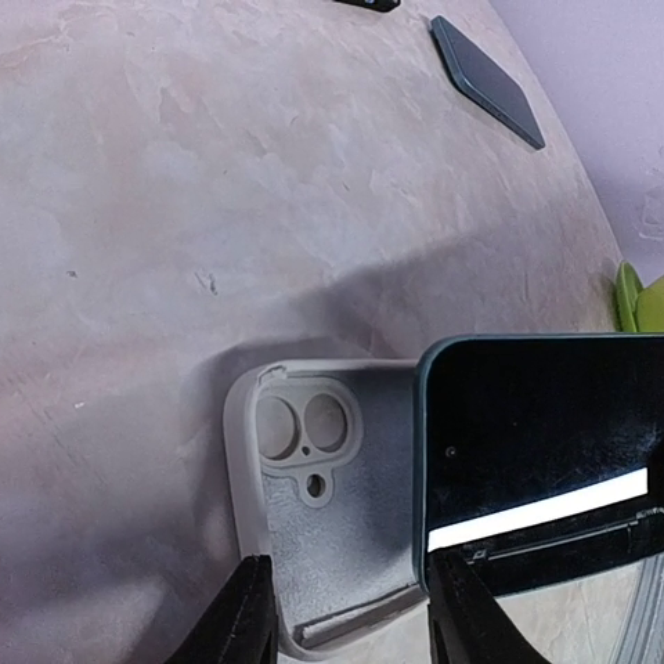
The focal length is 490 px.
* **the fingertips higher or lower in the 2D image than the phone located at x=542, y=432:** lower
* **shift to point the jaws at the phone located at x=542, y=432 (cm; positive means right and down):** [+4.9, -1.3]
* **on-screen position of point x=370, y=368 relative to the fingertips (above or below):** above
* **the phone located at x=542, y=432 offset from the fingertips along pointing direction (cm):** 3.0
